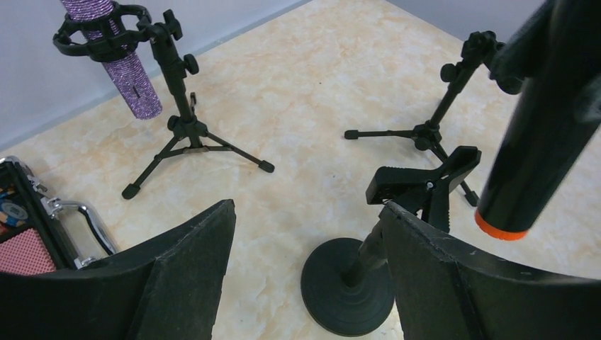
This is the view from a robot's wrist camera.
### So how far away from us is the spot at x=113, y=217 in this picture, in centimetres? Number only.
38.6

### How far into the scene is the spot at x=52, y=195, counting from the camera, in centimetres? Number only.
39.6

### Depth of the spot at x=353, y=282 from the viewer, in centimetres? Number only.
34.4

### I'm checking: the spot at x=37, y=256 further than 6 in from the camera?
Yes.

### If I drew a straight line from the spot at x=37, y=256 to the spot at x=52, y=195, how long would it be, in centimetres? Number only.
10.1

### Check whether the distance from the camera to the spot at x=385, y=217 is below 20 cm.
Yes.

